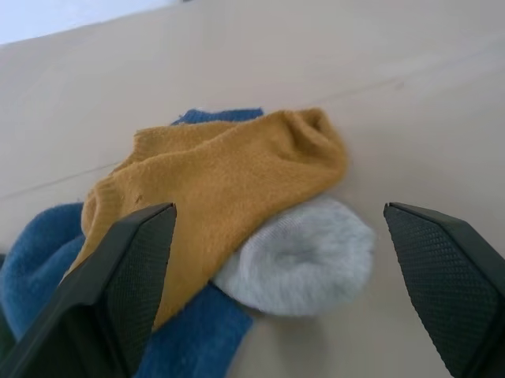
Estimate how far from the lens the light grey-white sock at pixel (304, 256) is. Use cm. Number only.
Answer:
13.3
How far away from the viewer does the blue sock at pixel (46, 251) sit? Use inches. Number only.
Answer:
5.7
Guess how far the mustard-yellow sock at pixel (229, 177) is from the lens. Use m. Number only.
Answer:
0.169
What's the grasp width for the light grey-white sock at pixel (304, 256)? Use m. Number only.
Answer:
0.063
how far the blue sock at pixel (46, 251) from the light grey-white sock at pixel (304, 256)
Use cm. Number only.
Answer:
11.9
